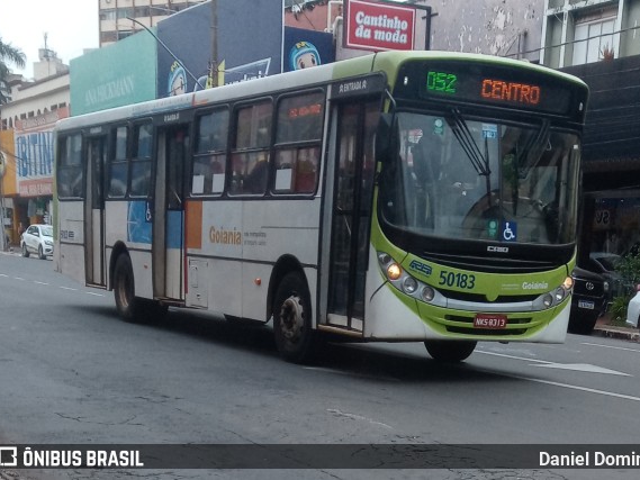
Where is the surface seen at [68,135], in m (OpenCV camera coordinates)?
(-4.85, -2.02, 18.33)

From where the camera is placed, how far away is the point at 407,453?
721 cm

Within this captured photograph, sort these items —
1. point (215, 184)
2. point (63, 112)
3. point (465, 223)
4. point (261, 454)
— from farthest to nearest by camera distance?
point (63, 112)
point (215, 184)
point (465, 223)
point (261, 454)

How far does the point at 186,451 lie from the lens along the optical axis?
24.1 ft

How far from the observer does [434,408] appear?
29.1 ft

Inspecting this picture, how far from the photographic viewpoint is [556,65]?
2465 cm

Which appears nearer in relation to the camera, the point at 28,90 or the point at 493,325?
the point at 493,325

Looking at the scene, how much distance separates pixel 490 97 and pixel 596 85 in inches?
511

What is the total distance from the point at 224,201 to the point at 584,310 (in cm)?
1006

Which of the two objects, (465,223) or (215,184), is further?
(215,184)

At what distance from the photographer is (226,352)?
12.7 meters

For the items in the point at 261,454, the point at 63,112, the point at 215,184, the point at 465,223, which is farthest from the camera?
the point at 63,112

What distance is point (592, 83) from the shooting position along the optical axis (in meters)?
22.1

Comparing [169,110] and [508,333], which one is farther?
[169,110]

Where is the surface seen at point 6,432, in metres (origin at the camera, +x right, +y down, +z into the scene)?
(-2.62, 1.61, 7.96)

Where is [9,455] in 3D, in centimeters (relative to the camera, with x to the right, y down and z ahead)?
(-234, 162, 717)

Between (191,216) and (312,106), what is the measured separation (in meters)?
3.46

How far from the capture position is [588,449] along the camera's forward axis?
24.2 feet

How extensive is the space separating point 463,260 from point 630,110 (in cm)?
1303

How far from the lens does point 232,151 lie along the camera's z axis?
1278cm

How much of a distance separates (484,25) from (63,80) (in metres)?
36.6

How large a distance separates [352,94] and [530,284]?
282 cm

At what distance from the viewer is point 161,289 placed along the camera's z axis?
14754 mm
